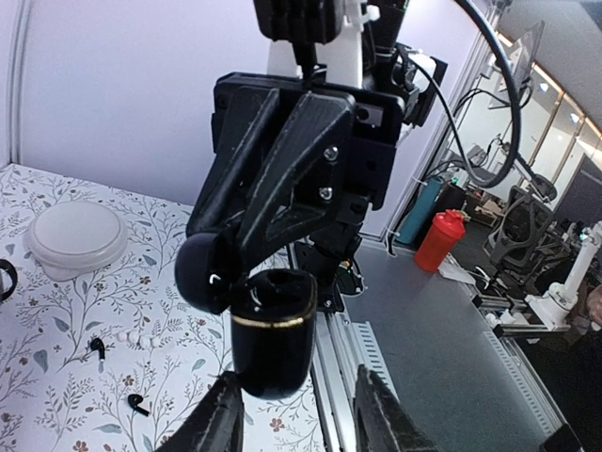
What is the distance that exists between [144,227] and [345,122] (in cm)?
53.8

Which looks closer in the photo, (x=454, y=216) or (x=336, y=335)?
(x=336, y=335)

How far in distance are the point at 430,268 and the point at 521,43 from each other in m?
0.627

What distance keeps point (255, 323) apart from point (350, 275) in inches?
24.07

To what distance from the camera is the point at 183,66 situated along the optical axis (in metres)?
0.574

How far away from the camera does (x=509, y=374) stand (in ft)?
1.746

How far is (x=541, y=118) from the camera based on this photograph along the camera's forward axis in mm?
3482

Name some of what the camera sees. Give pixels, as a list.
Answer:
- round clear lidded container [75, 235]
- gold band [256, 323]

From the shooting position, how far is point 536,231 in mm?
2098

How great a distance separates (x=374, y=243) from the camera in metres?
0.838

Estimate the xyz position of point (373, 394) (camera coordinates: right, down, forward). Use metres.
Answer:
(0.021, 0.047, 0.077)

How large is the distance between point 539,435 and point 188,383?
627 millimetres

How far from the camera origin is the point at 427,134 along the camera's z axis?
2.378 feet

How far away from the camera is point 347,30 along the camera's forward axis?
129 millimetres

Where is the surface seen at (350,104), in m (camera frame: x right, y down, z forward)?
(0.023, -0.051, 0.132)

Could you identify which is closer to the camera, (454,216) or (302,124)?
(302,124)

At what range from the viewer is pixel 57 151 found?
0.610m
